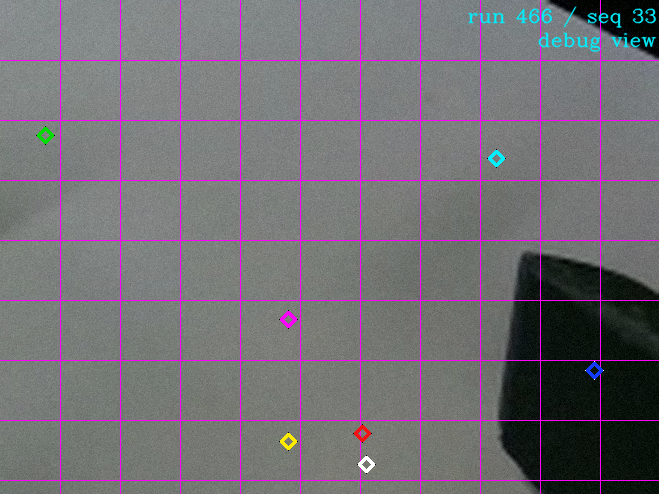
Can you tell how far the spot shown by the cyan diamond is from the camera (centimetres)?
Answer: about 39.4 cm
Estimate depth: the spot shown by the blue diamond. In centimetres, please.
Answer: about 8.9 cm
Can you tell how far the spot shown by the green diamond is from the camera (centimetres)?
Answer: about 30.5 cm
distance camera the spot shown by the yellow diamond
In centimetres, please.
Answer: about 25.1 cm
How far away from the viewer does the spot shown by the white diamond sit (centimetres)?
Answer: about 25.5 cm
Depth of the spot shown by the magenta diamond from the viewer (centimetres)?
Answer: about 28.5 cm
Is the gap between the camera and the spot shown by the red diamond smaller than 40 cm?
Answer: yes
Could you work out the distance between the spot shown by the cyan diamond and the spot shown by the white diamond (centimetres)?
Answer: about 18.2 cm
